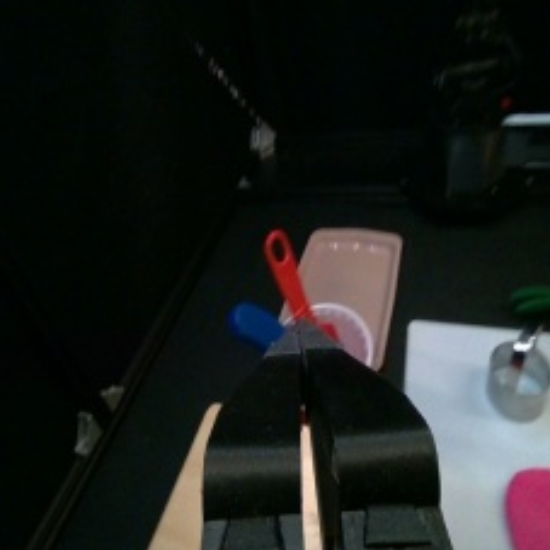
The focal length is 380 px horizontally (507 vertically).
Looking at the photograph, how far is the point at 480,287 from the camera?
0.530 m

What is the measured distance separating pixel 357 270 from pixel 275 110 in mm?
370

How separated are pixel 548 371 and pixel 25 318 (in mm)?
567

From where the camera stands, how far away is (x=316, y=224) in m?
0.724

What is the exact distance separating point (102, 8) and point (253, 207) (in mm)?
401

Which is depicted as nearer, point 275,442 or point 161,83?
point 275,442

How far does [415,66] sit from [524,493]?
0.583 m

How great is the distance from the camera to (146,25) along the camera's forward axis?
0.565m

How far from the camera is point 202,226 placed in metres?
0.726

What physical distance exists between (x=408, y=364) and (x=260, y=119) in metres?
0.556

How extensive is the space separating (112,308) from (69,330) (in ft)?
0.231

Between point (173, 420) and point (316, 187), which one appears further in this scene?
point (316, 187)

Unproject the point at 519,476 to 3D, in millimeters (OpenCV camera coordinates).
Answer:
(235, 145, 351)

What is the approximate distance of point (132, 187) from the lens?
22.03 inches

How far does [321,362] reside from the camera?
109 mm

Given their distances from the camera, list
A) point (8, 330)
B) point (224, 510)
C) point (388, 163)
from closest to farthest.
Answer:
point (224, 510), point (8, 330), point (388, 163)

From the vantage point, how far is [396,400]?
86 millimetres

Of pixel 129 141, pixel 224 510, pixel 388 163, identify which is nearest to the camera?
pixel 224 510

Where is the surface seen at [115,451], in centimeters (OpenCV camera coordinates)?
(-20.2, 16.7, 47.6)

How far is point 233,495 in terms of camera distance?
7.0cm

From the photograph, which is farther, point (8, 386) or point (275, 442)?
point (8, 386)

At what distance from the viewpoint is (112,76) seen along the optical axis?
0.512 meters

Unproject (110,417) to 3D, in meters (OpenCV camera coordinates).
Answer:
(-0.222, 0.145, 0.510)
